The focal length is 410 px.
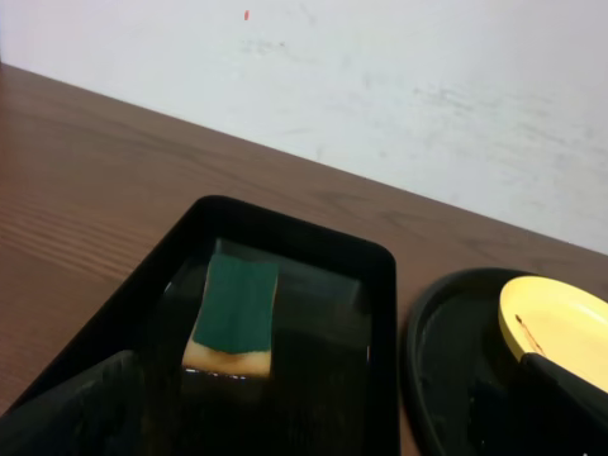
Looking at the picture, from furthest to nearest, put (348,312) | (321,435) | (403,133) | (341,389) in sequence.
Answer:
1. (403,133)
2. (348,312)
3. (341,389)
4. (321,435)

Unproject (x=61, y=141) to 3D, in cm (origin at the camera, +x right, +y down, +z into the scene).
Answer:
(-27.8, -10.0, 48.9)

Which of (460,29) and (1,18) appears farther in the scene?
(1,18)

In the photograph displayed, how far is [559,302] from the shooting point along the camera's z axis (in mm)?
432

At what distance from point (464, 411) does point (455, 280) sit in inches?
5.89

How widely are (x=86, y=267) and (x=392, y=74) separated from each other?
436 mm

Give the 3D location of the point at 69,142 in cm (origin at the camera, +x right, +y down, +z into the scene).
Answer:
(-27.1, -9.9, 49.0)

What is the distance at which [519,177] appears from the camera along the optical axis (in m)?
0.590

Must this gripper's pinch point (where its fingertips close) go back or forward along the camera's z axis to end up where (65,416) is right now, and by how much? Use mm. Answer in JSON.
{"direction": "back", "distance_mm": 25}

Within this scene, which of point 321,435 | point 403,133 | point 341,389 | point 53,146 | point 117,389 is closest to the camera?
point 117,389

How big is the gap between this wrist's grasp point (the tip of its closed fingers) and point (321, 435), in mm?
188

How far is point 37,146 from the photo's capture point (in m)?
0.465

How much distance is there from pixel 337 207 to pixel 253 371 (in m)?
0.290

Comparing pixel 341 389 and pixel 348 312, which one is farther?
pixel 348 312

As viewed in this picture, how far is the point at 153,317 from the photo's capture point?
30.5 cm

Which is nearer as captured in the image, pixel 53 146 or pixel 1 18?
pixel 53 146

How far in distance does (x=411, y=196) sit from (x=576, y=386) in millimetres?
553

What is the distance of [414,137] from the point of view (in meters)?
0.587

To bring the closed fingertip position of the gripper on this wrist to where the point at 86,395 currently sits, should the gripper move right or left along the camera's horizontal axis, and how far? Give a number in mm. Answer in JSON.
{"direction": "left", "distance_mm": 44}

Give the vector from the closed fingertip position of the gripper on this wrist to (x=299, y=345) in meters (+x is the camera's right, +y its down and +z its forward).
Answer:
(-0.008, 0.055, 0.220)

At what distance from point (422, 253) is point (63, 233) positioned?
0.362 m

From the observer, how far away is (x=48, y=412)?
68 mm

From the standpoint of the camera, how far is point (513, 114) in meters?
0.549

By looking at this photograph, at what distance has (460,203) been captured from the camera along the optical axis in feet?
2.046

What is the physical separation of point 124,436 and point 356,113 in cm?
54.9

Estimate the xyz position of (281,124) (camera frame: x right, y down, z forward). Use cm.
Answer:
(-3.2, -15.2, 61.1)

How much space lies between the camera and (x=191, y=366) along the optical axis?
10.67 inches
